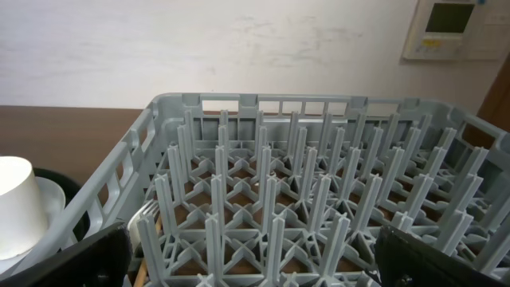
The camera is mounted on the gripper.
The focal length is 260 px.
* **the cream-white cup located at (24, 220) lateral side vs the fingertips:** left
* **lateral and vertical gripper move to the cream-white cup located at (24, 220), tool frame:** left 224 millimeters and down 102 millimeters
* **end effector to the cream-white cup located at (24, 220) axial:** 122 millimeters
